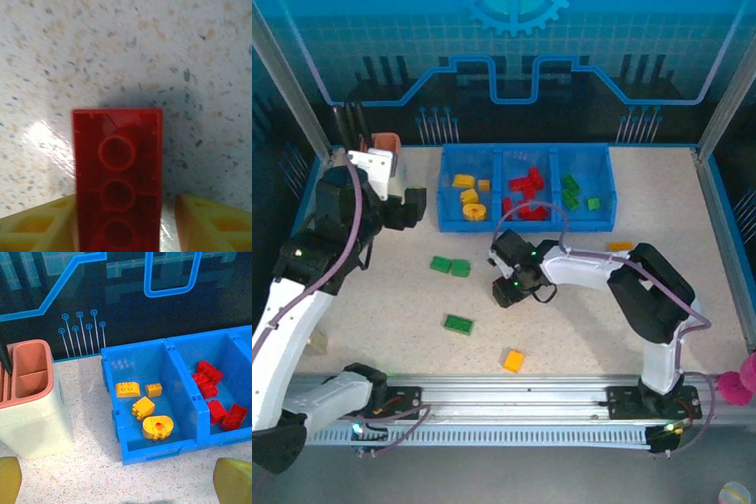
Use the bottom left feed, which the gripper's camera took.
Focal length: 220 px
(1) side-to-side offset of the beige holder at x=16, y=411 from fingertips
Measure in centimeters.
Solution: 14.3 cm to the left
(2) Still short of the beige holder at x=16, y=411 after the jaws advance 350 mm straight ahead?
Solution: no
